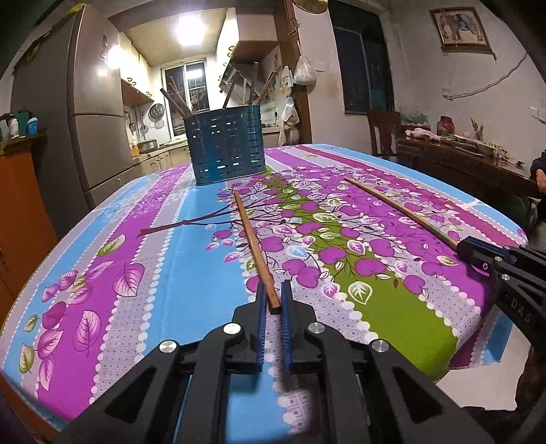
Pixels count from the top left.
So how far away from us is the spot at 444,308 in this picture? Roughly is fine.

10 cm.

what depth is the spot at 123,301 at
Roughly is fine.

13 cm.

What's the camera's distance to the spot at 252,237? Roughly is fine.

19 cm.

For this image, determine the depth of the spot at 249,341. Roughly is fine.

7 cm.

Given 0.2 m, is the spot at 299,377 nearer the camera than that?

Yes.

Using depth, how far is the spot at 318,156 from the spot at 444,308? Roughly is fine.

50 cm.

